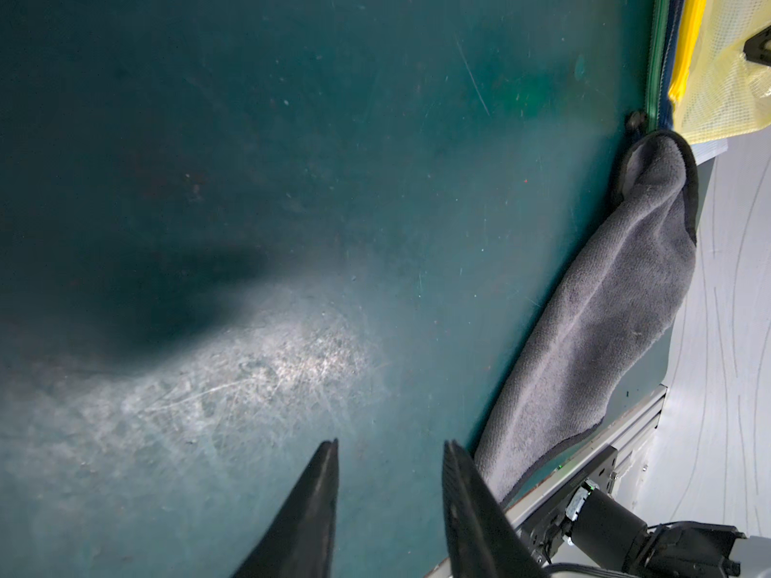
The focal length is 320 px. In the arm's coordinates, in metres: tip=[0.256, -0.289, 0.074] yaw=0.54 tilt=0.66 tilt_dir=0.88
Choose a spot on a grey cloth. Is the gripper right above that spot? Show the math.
Grey cloth: pixel (618, 295)
Going straight down, the gripper lands at: (310, 370)
Gap right in the picture ≈ 0.257 m
Gap up in the picture ≈ -0.008 m (measured in the arm's xy plane; from this camera angle, the point appears above the landing spot)
Picture right, in the arm's axes = (cos(yaw), sin(yaw)) = (cos(0.54), sin(0.54)) = (0.858, 0.514)
Picture up, in the arm's axes = (-sin(yaw), cos(yaw)) = (-0.514, 0.858)
Move = gap right · picture right + gap up · picture up = 0.257 · (0.858, 0.514) + (-0.008) · (-0.514, 0.858) = (0.225, 0.125) m
Target = tip + move = (0.256, -0.289) + (0.225, 0.125) = (0.481, -0.164) m
Length of the move = √(0.225² + 0.125²) = 0.257 m
Lined up (within 0.02 m)? 0.257 ≥ 0.02, so no
